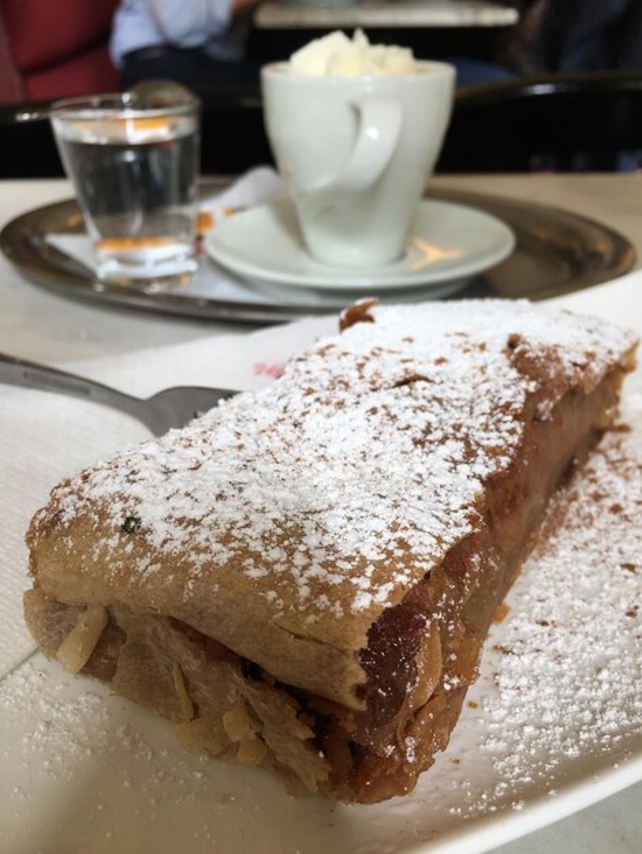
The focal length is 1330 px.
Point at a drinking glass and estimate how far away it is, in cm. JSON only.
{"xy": [134, 180], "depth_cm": 61.0}
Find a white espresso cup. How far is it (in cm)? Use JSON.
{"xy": [357, 154], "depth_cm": 55.8}
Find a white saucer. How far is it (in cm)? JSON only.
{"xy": [312, 280], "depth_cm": 56.5}
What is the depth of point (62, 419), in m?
0.481
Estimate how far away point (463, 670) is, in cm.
38.2
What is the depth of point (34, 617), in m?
0.393
